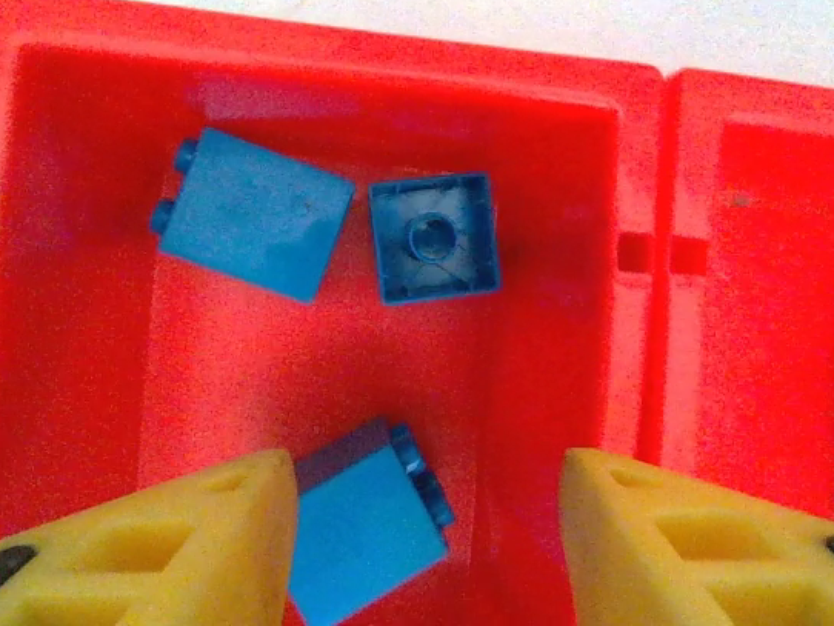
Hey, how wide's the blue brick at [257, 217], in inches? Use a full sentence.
The width of the blue brick at [257, 217] is 1.4 in.
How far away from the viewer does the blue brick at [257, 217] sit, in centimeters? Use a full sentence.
Seen from the camera, the blue brick at [257, 217] lies at a depth of 14.0 cm.
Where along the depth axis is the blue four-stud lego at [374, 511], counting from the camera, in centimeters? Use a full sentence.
The range from the camera to the blue four-stud lego at [374, 511] is 14.5 cm.
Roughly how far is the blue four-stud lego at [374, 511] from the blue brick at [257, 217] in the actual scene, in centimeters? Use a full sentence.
Taking depth into account, the blue four-stud lego at [374, 511] and the blue brick at [257, 217] are 7.5 cm apart.
